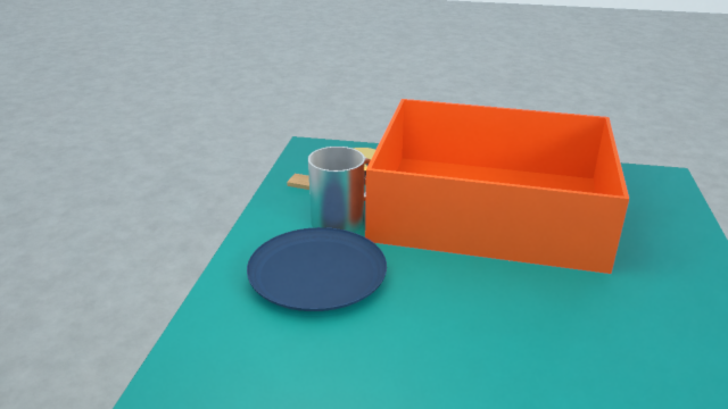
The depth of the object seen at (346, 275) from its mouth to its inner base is 13 mm.
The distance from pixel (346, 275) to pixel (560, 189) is 427 mm.
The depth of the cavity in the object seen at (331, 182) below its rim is 106 mm.
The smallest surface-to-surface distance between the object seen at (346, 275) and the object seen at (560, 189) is 11 mm.
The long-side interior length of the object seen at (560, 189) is 333 mm.
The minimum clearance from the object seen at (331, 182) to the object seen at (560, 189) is 6 mm.
